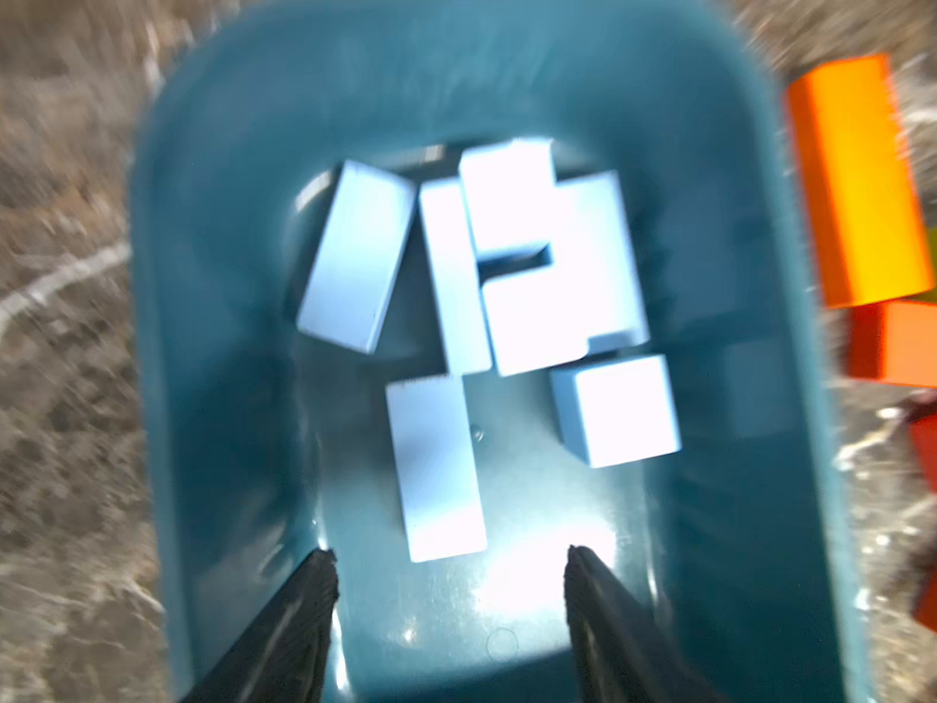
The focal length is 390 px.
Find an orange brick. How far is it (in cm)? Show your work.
Position in the image: (865, 215)
Opposite edges: (835, 62), (881, 300)
Apparent size = sqrt((881 - 835)^2 + (300 - 62)^2) = 242 px
Actual size ≈ 9.0 cm
Depth = focal length * actual size / apparent size = 390 * 9.0 / 242 = 14.5 cm
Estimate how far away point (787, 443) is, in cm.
10.4
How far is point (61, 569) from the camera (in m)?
0.155
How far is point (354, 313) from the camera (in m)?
0.143
